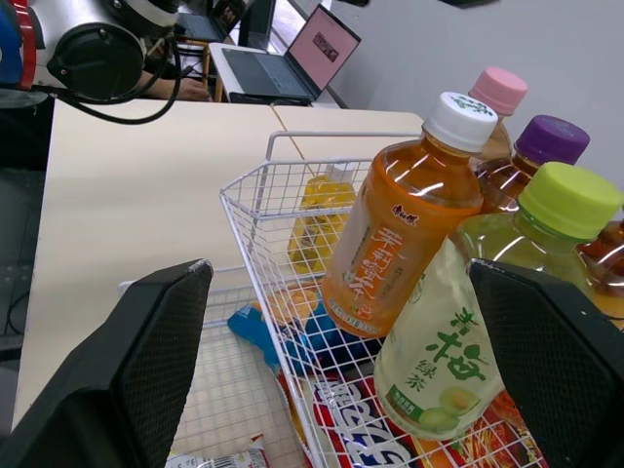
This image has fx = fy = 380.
Between saying the white cap at (x=462, y=122) is on the photo's right and saying it is on the photo's left, which is accurate, the second or the first? Return JSON. Answer: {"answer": "the first"}
Does the purple-capped bottle at (x=549, y=138) fall inside the left half of the frame? Return JSON. Answer: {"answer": "no"}
